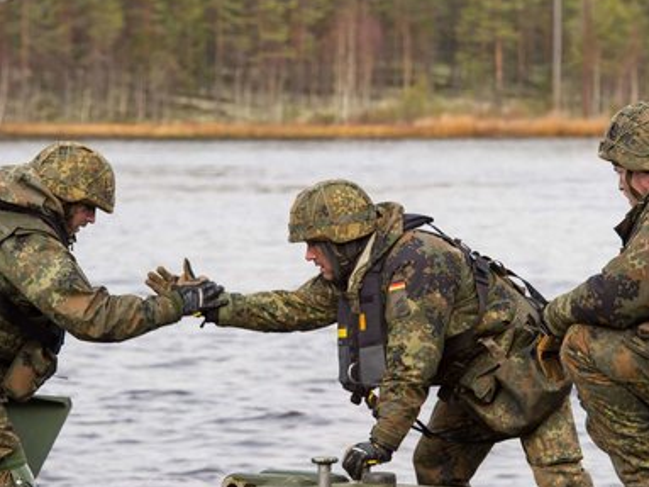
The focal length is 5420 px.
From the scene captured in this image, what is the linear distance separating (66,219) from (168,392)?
28561mm

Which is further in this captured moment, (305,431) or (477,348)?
(305,431)

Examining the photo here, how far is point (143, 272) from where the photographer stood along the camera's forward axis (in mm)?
70185

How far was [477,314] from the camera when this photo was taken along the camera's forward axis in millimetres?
19030

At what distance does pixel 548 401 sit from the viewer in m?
19.3

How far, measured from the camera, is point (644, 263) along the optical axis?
16.5 metres

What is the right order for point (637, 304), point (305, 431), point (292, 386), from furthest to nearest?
1. point (292, 386)
2. point (305, 431)
3. point (637, 304)

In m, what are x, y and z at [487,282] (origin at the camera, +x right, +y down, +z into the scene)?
(0.57, 0.14, 19.09)

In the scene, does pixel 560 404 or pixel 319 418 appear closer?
pixel 560 404

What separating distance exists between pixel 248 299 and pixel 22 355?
0.91 meters

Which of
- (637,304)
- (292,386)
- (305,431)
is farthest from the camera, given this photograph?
(292,386)

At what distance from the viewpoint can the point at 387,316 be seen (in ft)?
60.6

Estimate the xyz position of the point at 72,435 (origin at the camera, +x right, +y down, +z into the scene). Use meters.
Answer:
(-1.91, 1.45, 41.02)

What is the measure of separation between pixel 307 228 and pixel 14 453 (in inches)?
56.1

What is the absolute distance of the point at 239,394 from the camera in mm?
47149

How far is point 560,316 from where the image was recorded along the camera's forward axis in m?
17.0

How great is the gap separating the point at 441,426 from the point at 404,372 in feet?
5.82

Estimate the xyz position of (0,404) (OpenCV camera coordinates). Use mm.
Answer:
(-1147, 571, 19215)

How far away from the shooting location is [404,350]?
1823 centimetres

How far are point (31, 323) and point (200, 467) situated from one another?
18.0 m

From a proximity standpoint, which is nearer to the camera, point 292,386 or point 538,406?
point 538,406

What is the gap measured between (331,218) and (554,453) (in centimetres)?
140

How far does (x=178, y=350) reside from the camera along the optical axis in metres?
55.7
